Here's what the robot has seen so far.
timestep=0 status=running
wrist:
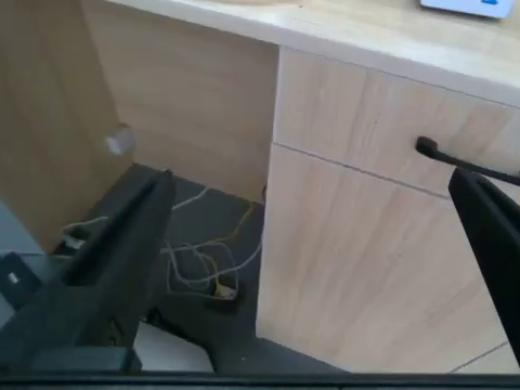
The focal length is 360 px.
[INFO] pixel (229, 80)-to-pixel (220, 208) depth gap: 26.3 centimetres
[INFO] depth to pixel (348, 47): 33.1 centimetres
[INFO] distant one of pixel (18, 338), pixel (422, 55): Pixel (422, 55)
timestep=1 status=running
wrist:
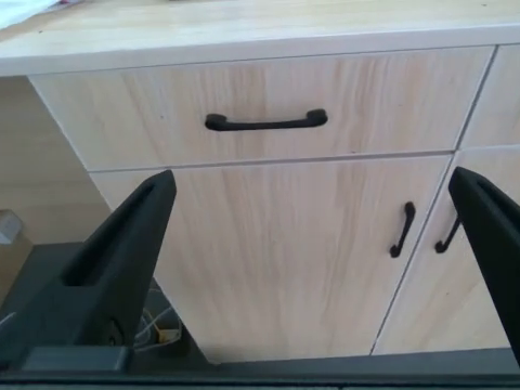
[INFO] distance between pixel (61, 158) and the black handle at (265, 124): 95.1 centimetres
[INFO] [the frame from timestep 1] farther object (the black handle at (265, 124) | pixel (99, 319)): The black handle at (265, 124)
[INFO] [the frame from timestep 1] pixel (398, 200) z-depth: 53.0 centimetres
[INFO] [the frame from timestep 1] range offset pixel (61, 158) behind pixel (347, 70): 77.3 centimetres
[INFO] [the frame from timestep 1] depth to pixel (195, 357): 109.4 centimetres
